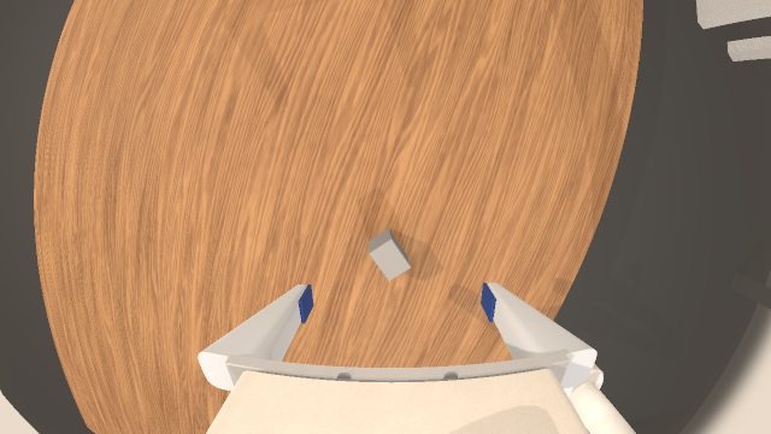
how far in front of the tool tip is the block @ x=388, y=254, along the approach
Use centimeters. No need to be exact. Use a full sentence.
For the fingertips to be even with the block @ x=388, y=254, the arm must advance 8 centimeters.

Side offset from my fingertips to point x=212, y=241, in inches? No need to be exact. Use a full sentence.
I need to move sideways to line up with point x=212, y=241, and the move is 7 inches left.

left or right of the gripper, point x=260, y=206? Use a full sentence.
From the hand's current position, point x=260, y=206 is to the left.

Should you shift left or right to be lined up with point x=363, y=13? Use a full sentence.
To grasp point x=363, y=13, the jaws have to slide left.

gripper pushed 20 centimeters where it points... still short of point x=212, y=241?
no

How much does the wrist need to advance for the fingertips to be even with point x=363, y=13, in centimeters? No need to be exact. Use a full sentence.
The fingertips would come level with point x=363, y=13 after a forward move of 11 centimeters.

